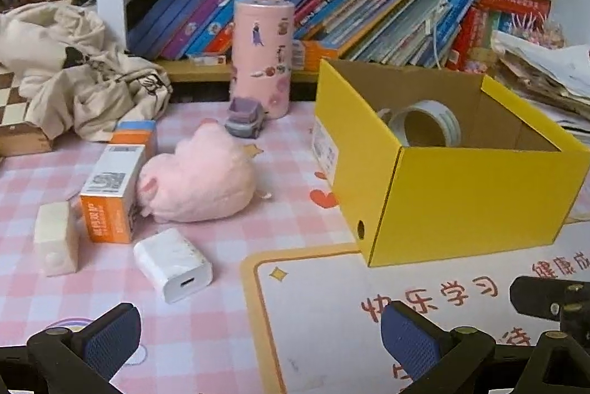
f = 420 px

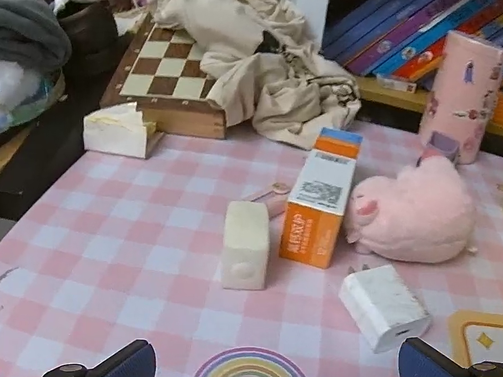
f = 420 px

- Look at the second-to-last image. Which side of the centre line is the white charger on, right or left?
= left
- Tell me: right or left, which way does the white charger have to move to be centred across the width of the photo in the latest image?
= left
